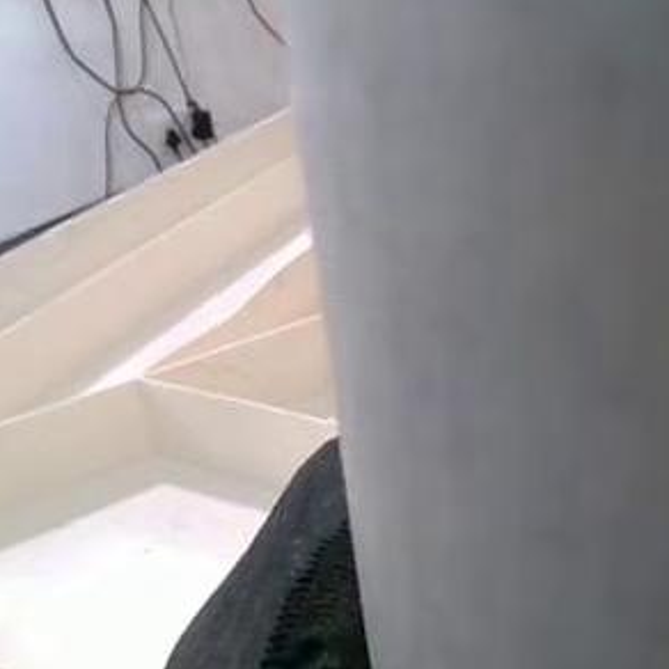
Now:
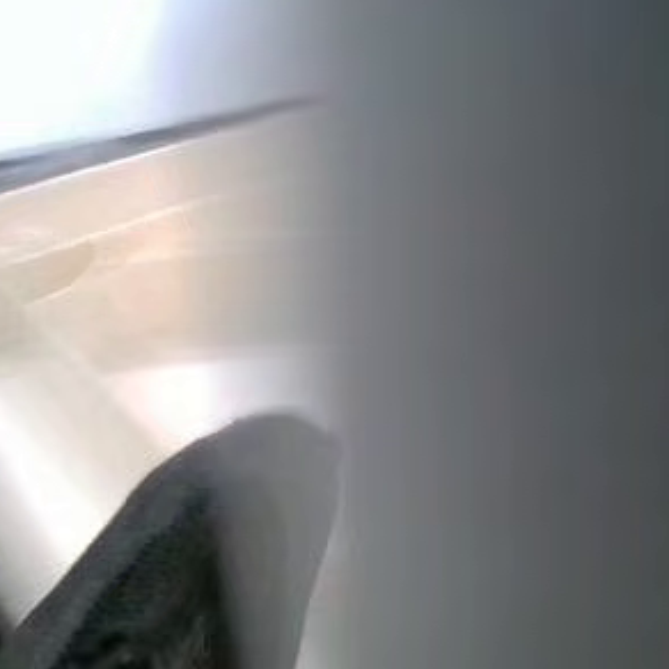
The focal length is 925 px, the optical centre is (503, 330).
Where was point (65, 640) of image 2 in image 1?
on the gripper
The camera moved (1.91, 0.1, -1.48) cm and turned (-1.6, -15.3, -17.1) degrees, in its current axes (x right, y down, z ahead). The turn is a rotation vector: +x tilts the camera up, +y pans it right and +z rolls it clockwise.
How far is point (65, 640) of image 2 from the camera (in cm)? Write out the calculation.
In image 1: it moves with the camera, so can't triangulate
Depth by eye ≈ 6.2 cm
